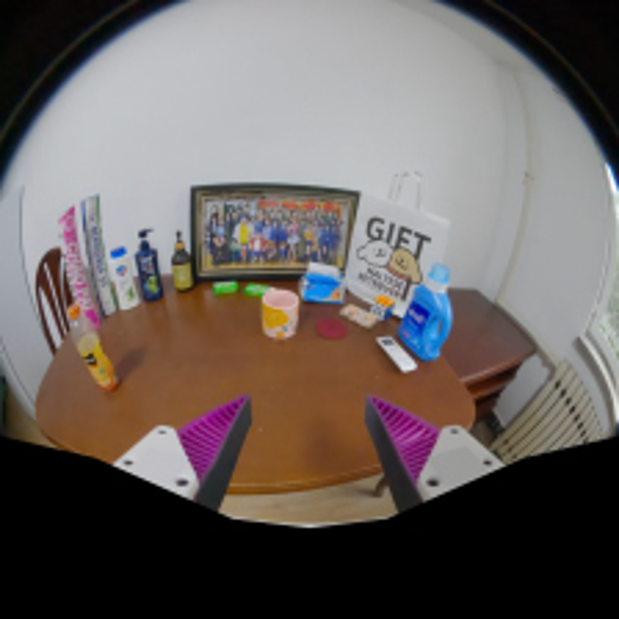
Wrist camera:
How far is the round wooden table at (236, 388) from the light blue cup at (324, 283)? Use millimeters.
442 mm

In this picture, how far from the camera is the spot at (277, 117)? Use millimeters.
673 mm

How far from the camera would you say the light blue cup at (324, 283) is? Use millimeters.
776 mm

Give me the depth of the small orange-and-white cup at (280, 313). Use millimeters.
577 mm

